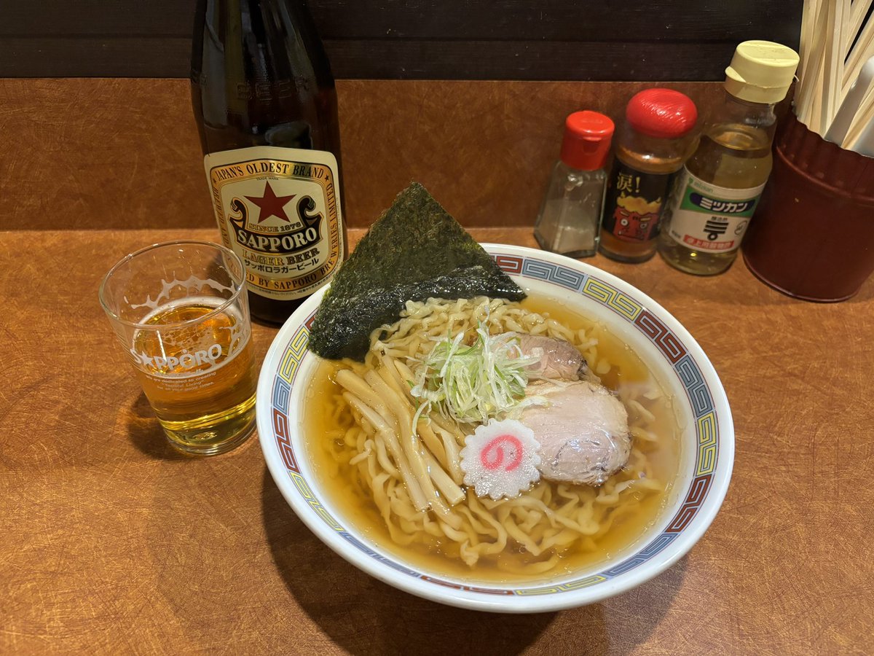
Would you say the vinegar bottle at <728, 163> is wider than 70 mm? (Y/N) N
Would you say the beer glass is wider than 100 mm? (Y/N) N
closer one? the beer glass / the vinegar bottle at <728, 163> the beer glass
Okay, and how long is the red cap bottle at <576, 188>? 84 mm
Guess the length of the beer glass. 102 mm
